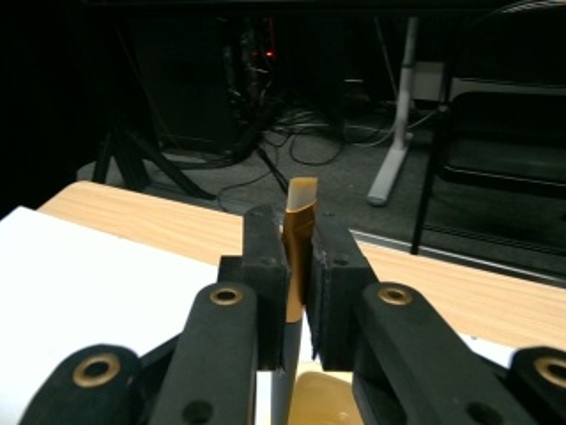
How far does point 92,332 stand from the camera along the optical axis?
36.9 centimetres

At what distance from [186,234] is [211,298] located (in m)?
0.446

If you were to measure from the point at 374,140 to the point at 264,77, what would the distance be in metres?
0.640

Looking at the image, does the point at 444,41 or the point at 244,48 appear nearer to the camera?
the point at 444,41

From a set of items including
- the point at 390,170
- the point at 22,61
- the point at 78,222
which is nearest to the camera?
the point at 78,222

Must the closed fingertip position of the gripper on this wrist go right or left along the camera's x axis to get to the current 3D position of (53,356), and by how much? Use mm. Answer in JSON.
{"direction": "left", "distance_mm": 219}

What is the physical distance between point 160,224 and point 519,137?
2.891ft

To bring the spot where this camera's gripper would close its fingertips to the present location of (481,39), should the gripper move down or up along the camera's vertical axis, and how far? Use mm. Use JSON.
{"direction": "up", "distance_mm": 345}

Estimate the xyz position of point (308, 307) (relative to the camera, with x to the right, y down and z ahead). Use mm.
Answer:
(6, 23, 92)

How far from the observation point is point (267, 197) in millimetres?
1619

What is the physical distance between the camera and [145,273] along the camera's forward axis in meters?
0.425

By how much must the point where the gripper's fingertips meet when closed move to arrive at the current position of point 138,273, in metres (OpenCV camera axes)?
(-0.164, 0.063, 0.312)

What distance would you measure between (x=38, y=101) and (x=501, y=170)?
1.401 metres

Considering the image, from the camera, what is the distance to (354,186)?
63.56 inches

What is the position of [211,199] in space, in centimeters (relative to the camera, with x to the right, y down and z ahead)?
(-31.0, -5.7, 163.9)

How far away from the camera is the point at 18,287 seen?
42.2 centimetres

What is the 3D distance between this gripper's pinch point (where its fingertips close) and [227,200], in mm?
1529

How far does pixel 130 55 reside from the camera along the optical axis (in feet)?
4.843

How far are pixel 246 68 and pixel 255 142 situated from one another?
353 millimetres

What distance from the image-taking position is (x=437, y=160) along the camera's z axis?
1004 mm

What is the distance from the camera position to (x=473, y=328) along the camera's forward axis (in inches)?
14.56

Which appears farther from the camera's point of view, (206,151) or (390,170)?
(206,151)

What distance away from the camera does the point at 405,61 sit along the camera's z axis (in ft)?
4.709

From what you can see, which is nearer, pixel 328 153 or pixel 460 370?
pixel 460 370

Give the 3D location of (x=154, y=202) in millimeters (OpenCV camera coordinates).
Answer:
(-191, -15, 560)

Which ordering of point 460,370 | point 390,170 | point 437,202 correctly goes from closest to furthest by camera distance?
point 460,370
point 437,202
point 390,170

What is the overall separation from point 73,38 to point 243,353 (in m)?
1.507
